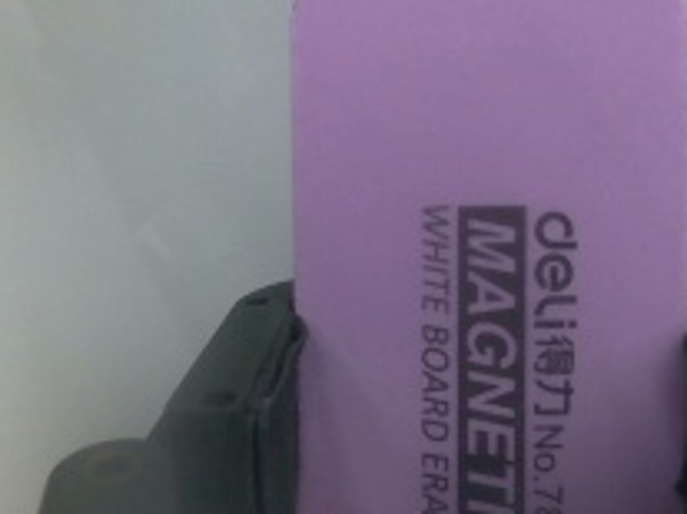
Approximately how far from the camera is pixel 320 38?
9.1cm

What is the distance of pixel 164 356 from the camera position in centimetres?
17.0

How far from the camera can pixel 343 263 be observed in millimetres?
90

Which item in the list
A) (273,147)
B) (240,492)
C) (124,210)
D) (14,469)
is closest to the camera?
(240,492)

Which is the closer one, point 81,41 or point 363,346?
point 363,346

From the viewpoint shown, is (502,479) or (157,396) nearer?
(502,479)

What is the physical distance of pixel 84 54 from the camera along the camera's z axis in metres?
0.191

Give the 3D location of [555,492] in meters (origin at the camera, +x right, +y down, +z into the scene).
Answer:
(0.026, 0.028, 0.083)

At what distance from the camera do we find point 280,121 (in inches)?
5.97

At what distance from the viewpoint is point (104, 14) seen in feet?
0.613

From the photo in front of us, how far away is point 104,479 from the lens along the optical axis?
0.222 ft

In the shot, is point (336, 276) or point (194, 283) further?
point (194, 283)

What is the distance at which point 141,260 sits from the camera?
17.5cm

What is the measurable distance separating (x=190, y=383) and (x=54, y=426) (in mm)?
135

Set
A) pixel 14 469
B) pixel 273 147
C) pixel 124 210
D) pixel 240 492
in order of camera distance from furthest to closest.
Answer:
pixel 14 469 → pixel 124 210 → pixel 273 147 → pixel 240 492

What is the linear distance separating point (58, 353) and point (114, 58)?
0.076 metres

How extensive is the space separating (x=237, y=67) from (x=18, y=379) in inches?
4.28

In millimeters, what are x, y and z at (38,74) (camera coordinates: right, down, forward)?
(-80, -48, 203)

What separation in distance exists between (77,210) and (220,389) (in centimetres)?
13.0

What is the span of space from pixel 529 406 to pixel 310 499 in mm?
30

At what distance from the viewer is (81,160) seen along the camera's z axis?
0.190m

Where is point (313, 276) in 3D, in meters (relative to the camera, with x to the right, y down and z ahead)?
(-0.003, 0.003, 0.091)
